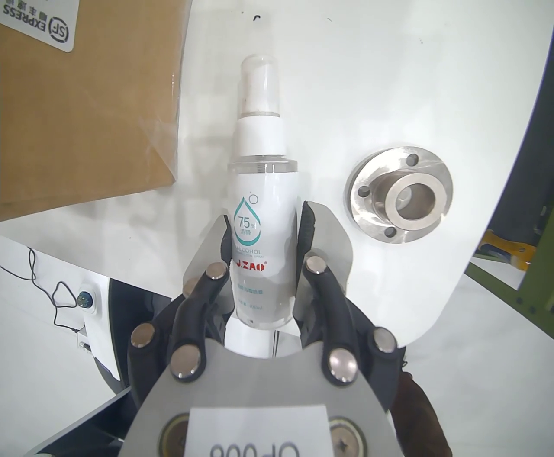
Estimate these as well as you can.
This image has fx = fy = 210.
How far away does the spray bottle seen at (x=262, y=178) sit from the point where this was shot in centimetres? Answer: Around 9.9 centimetres.
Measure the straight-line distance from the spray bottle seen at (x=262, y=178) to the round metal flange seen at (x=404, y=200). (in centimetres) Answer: Around 8.4 centimetres.
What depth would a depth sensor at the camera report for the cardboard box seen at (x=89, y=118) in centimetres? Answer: Around 7.8 centimetres.
